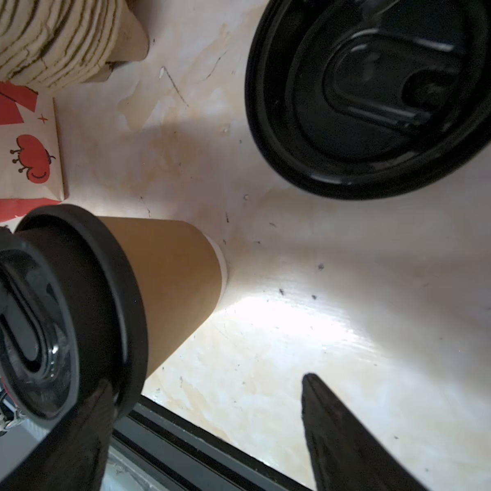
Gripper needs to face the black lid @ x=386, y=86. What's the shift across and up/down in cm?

Right 6.7 cm, up 8.9 cm

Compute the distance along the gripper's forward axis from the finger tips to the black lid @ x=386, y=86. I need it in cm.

5.5 cm

